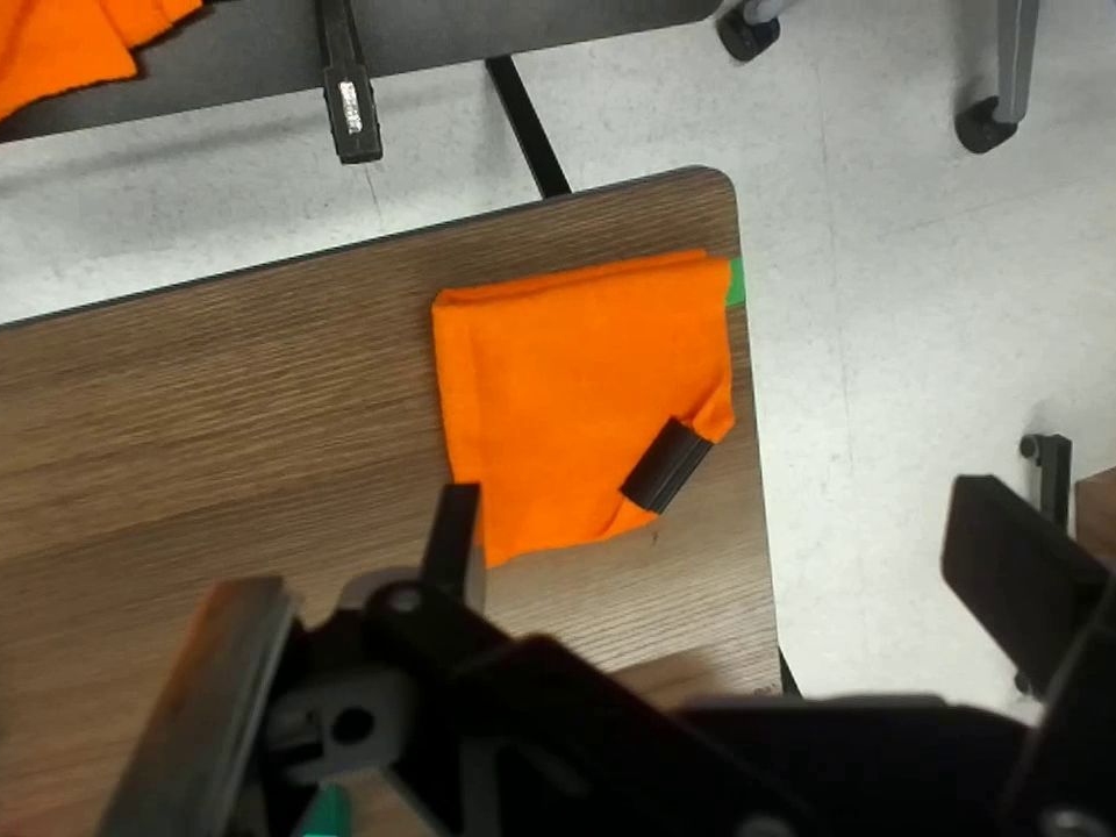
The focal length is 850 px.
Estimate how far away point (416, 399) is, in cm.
43.2
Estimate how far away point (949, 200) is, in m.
1.250
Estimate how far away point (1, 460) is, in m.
0.393
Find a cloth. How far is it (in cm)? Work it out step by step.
Pixel: (584, 396)
Edges: (443, 432), (731, 384)
Size in pixels = sqrt((731 - 443)^2 + (432 - 384)^2) = 292 px
True size: about 15.5 cm
Depth = focal length * true size / size in pixels = 850 * 15.5 / 292 = 45.1 cm
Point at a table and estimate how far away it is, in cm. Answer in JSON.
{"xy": [206, 408], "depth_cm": 40.8}
